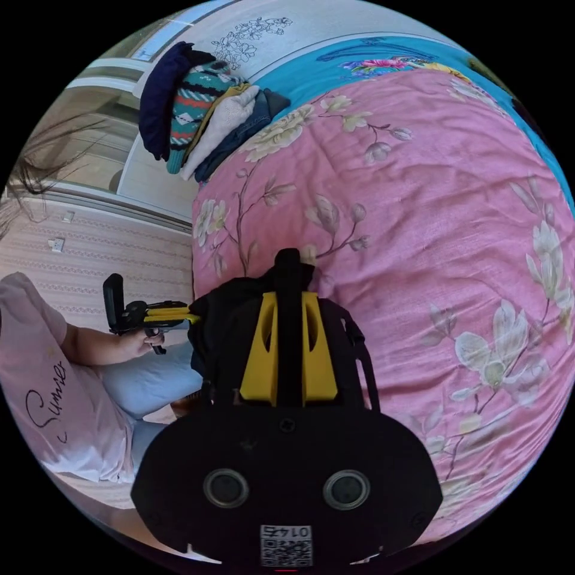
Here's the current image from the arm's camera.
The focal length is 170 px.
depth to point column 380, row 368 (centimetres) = 15.9
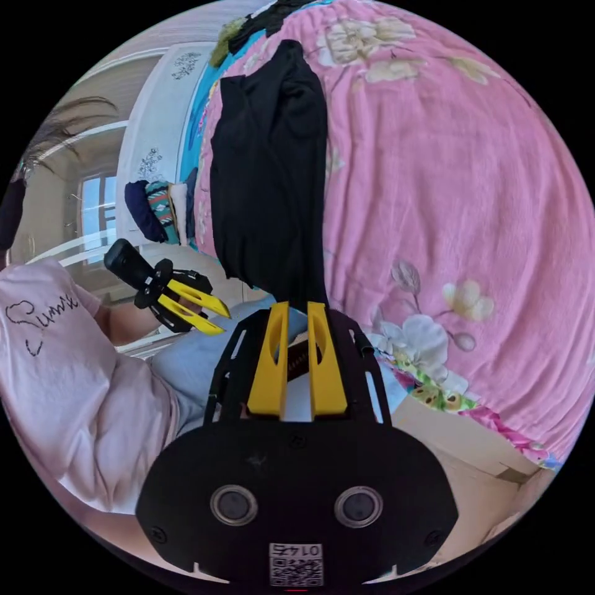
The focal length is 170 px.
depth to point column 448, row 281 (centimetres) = 11.0
